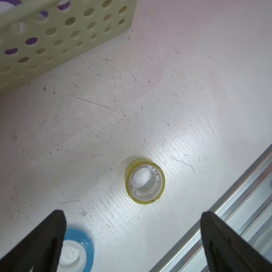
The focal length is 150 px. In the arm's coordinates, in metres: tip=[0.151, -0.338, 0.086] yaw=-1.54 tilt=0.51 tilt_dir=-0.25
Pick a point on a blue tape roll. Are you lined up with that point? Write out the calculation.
Blue tape roll: pixel (79, 247)
Going straight down, the gripper lands at: (125, 188)
Error right in the picture ≈ -0.047 m
Error up in the picture ≈ -0.060 m
Picture right, in the arm's axes = (cos(yaw), sin(yaw)) = (cos(-1.54), sin(-1.54)) = (0.031, -1.000)
Picture up, in the arm's axes = (-sin(yaw), cos(yaw)) = (1.000, 0.031)
Move = error right × picture right + error up × picture up = -0.047 × (0.031, -1.000) + (-0.060) × (1.000, 0.031) = (-0.061, 0.045) m
Goal = tip + move = (0.151, -0.338) + (-0.061, 0.045) = (0.090, -0.293) m
Length of the move = √((-0.061)² + 0.045²) = 0.076 m
Lined up (within 0.02 m)? 0.076 ≥ 0.02, so no
